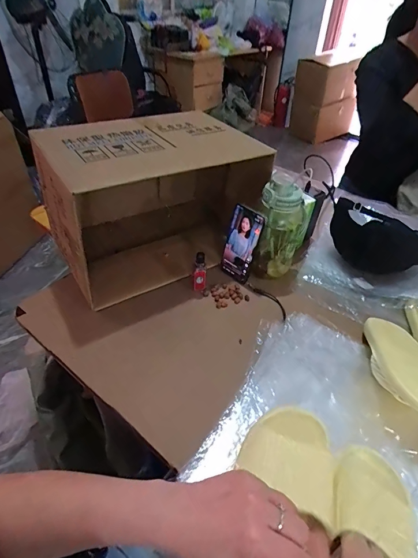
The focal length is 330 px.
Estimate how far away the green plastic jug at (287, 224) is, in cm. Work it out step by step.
Opposite edges: (292, 173), (275, 278)
True span parallel to the image plane ≈ 21.4 cm
Span in pixels = √((292 − 275)² + (278 − 173)²) = 106 px
Distance = focal length × true span ÷ span in pixels = 330 × 21.4 ÷ 106 = 66.6 cm
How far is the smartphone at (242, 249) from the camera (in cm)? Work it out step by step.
Opposite edges: (252, 209), (231, 276)
True span parallel to the image plane ≈ 14.4 cm
Span in pixels = √((252 − 231)² + (276 − 209)²) = 70 px
Distance = focal length × true span ÷ span in pixels = 330 × 14.4 ÷ 70 = 67.9 cm
